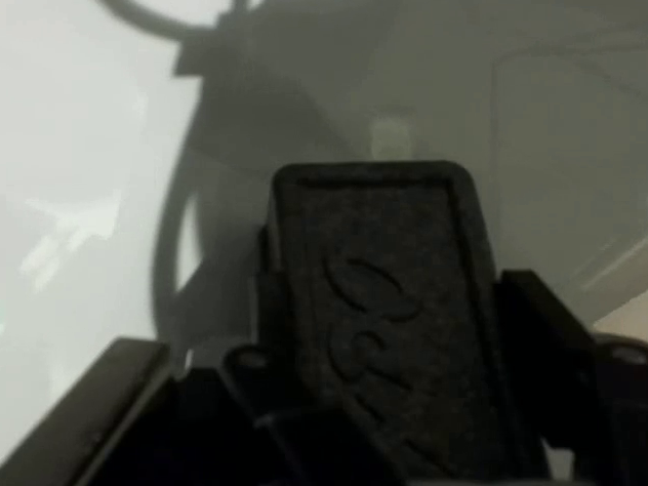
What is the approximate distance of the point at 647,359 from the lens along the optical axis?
129 mm

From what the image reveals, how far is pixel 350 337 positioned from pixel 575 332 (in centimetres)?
4.2

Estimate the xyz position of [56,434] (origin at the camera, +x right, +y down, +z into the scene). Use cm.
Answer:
(-3.6, 2.6, 10.0)

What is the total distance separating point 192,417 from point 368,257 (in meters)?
0.06

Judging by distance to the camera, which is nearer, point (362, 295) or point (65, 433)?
point (65, 433)

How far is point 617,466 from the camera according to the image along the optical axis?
3.78 inches

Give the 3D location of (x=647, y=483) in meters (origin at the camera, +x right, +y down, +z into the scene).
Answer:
(0.038, 0.028, 0.092)

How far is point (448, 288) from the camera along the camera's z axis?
0.531 feet

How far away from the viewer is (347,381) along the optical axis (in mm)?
148

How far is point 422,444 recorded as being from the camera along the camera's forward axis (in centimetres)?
14.3

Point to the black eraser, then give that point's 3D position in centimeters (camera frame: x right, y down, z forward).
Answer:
[402,223], at (1.7, -0.4, 16.9)

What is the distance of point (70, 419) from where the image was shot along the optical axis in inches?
4.05

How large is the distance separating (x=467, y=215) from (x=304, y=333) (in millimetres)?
47

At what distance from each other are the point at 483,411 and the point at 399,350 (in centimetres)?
2.0

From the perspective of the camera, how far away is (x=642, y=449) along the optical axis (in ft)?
0.32

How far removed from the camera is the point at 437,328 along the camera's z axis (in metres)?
0.16

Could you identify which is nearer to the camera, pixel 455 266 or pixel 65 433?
pixel 65 433
